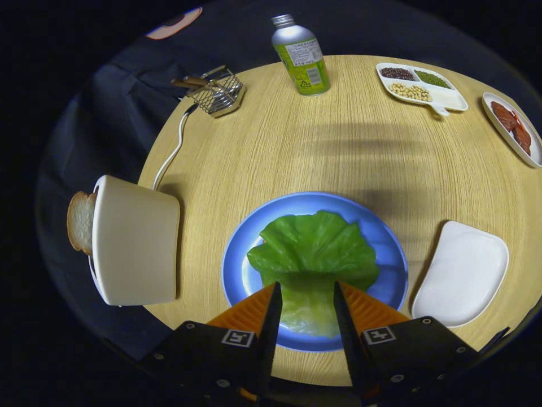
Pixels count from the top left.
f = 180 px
A straight line from the point at <337, 88> to the bench at <335, 153> would be 162 mm long.
The leafy greens at <314, 249> sit 172 mm from the camera.
Comparing the bench at <335, 153> with the blue plate at <389, 249>, the nearer to the camera is the blue plate.
The image puts the point at <223, 301> at a depth of 231 mm.
